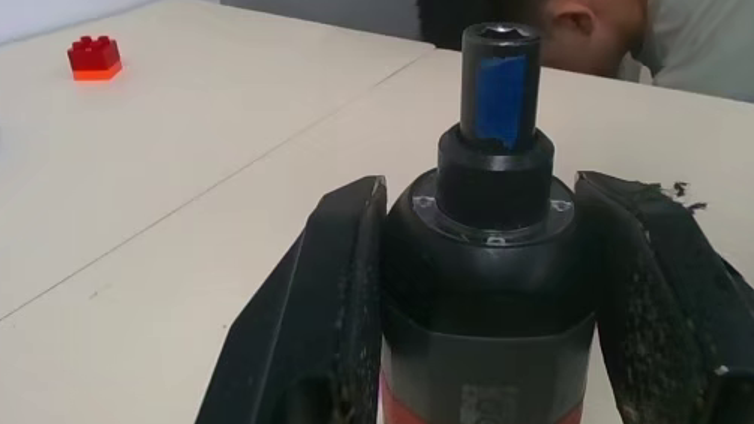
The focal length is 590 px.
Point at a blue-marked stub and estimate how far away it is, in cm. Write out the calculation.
Position in the image: (501, 77)
Edge pixels: (495, 138), (503, 58)
Apparent size = sqrt((503 - 495)^2 + (138 - 58)^2) = 80 px
Actual size ≈ 1.1 cm
Distance from the camera = focal length * actual size / apparent size = 590 * 1.1 / 80 = 8.1 cm
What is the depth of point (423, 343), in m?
0.082
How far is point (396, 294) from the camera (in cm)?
8.4
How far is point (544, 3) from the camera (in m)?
0.602
